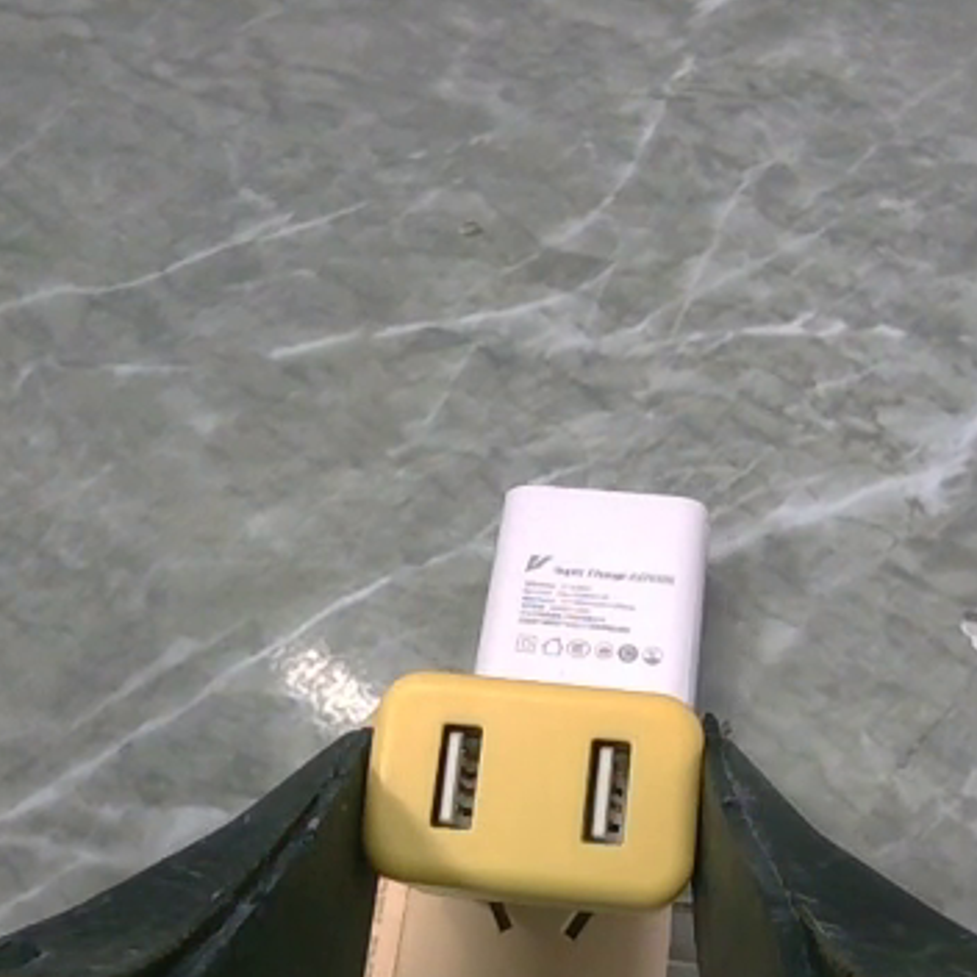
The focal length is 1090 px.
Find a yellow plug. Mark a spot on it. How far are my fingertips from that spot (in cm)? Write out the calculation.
Where the fingertips would meet: pixel (531, 765), depth ≈ 14.9 cm
Yellow plug: pixel (514, 789), depth ≈ 12.9 cm
Forward = object depth − fingertip depth = 12.9 − 14.9 = -2.0 cm
Right of the fingertips ≈ -0.1 cm
Down from the fingertips ≈ 0.0 cm
Straight-line distance = √(forward² + right² + down²) = √((-2.0)² + (-0.1)² + 0.0²) = 2.0 cm
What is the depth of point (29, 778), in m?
0.252
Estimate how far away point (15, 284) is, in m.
0.314
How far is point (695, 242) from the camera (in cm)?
30.3
